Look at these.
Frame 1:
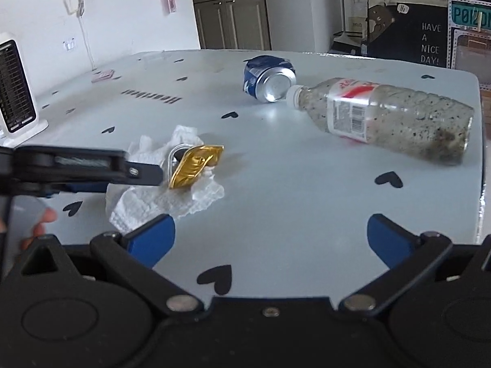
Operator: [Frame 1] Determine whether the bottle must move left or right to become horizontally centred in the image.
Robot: left
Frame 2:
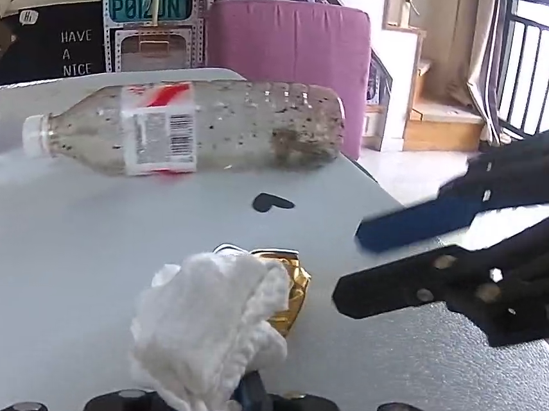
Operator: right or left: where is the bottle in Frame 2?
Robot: left
